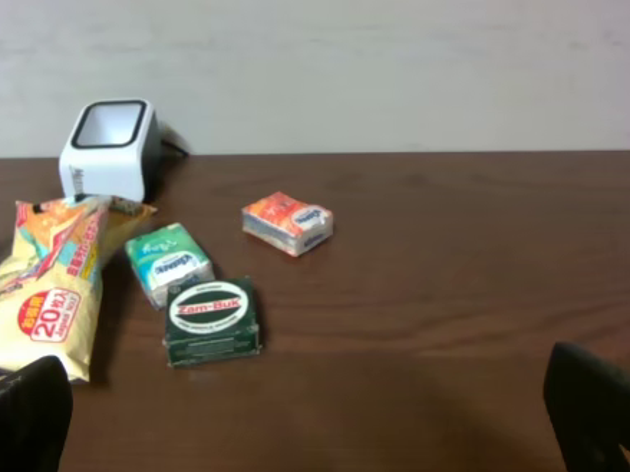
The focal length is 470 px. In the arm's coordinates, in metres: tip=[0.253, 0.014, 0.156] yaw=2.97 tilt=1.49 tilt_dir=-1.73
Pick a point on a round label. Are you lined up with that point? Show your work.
Round label: pixel (208, 307)
Spot straight below the gripper: below the image
Gap right in the image ≈ -0.070 m
Gap up in the image ≈ 0.190 m
Image right, in the arm's axes = (cos(yaw), sin(yaw)) = (cos(2.97), sin(2.97)) = (-0.985, 0.171)
Image up, in the arm's axes = (-sin(yaw), cos(yaw)) = (-0.171, -0.985)
Move = gap right × image right + gap up × image up = -0.070 × (-0.985, 0.171) + 0.190 × (-0.171, -0.985) = (0.036, -0.199) m
Goal = tip + move = (0.253, 0.014) + (0.036, -0.199) = (0.289, -0.185) m
Distance to move = √(0.036² + (-0.199)²) = 0.202 m
Lined up (within 0.02 m)? 0.202 ≥ 0.02, so no
